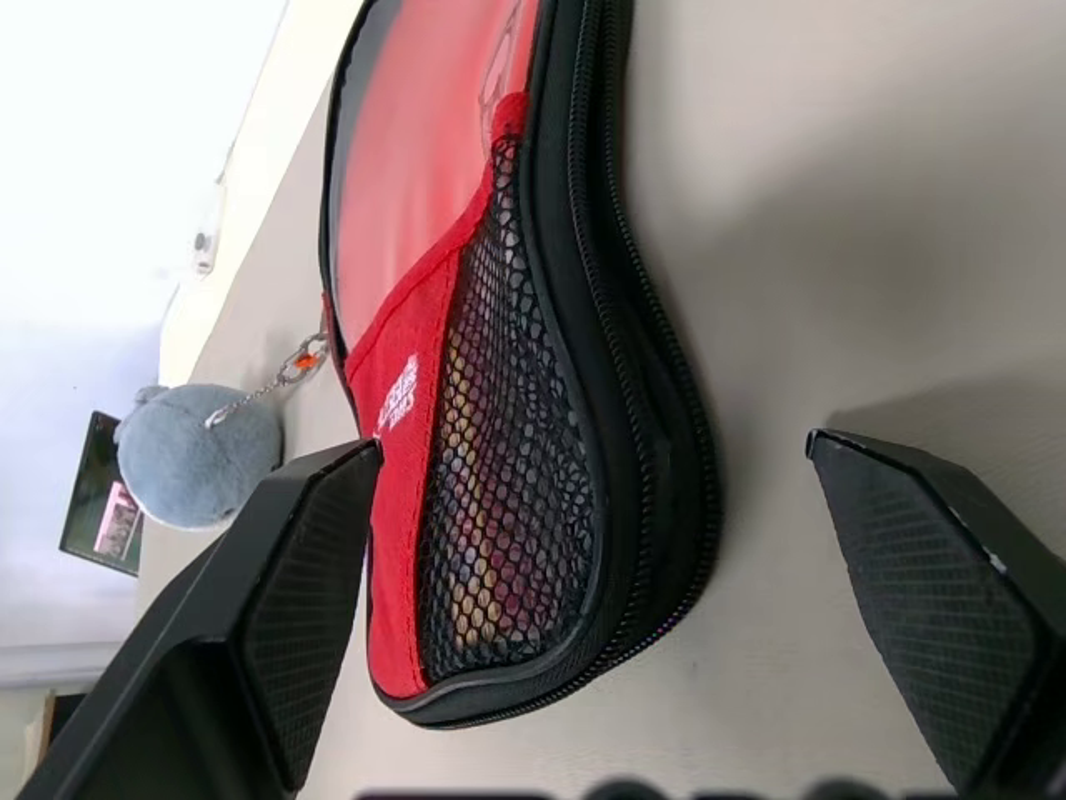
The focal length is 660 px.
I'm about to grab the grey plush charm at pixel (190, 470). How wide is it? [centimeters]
around 8.1cm
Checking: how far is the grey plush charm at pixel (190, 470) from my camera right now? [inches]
around 13.3in
